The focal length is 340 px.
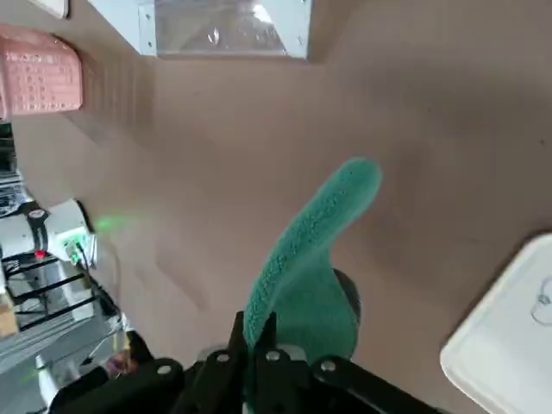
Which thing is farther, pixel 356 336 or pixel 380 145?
pixel 380 145

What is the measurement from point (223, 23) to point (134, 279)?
0.73 m

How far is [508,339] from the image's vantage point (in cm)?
35.1

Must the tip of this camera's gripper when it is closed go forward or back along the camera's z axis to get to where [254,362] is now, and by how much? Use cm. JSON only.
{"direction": "back", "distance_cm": 3.5}

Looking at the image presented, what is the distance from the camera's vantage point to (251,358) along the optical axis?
12.1 centimetres

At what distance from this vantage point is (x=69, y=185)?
43.22 inches

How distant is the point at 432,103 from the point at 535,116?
89 mm

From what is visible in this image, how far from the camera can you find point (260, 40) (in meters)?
0.47

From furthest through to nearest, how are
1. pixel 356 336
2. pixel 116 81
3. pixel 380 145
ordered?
pixel 116 81, pixel 380 145, pixel 356 336

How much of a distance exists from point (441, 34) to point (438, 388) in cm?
41.0

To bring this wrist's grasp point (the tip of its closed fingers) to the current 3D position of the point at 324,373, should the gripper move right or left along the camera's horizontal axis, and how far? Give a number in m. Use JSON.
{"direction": "right", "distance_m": 0.023}

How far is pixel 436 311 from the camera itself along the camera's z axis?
395 millimetres

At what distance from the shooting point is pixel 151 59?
64.0cm

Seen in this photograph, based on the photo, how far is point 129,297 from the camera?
3.236ft

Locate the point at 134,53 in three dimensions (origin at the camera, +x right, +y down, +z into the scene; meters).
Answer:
(-0.287, -0.312, 0.669)

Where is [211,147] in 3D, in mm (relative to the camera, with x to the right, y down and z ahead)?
(-115, -108, 586)

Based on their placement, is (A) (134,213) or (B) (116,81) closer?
(B) (116,81)

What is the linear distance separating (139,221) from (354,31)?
666 mm

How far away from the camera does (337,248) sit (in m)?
0.47

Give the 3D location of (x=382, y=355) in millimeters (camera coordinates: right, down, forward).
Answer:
(146, 204, 460)

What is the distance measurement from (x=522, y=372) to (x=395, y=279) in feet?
0.51

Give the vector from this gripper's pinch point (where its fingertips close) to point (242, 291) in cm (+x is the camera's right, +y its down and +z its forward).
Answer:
(-5.6, 10.2, 47.1)

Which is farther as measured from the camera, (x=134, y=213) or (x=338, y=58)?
(x=134, y=213)

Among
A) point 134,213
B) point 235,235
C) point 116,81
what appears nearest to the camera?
point 235,235

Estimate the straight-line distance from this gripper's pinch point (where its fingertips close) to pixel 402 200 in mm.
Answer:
290

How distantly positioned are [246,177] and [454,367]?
0.39 meters

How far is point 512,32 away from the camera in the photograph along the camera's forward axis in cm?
29.2
